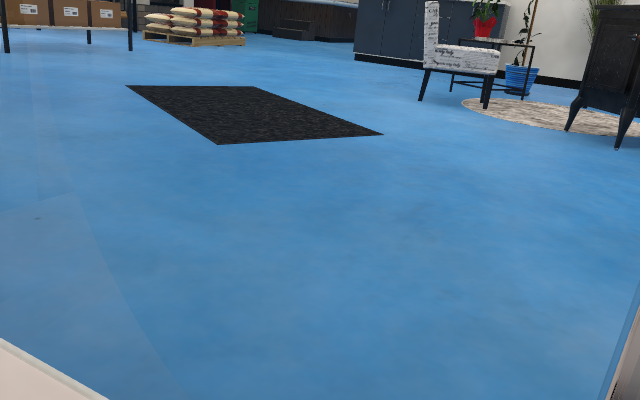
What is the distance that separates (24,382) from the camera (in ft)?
1.346

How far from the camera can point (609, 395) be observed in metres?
0.206

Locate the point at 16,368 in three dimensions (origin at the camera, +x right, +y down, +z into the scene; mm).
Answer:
(-254, 141, 424)

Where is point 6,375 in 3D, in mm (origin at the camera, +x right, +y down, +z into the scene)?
(-257, 144, 416)

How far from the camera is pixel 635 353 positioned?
197mm

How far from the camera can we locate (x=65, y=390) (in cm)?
40.6

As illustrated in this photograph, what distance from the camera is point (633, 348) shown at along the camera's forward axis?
0.197 metres

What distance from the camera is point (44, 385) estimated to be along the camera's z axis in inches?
16.11

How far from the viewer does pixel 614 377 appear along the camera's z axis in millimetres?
203

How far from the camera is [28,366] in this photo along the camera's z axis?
16.84 inches

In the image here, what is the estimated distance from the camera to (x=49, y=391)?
404mm
